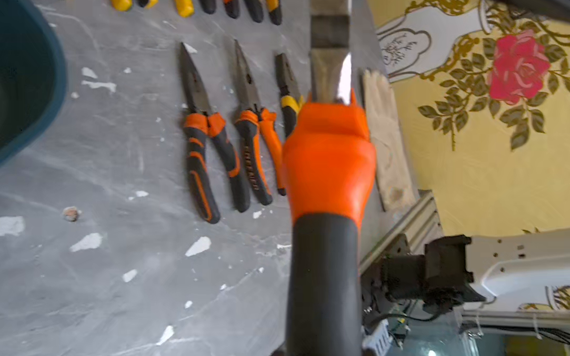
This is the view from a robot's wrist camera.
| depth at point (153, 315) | 11 inches |
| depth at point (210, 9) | 15 inches |
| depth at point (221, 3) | 16 inches |
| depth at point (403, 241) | 24 inches |
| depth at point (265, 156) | 16 inches |
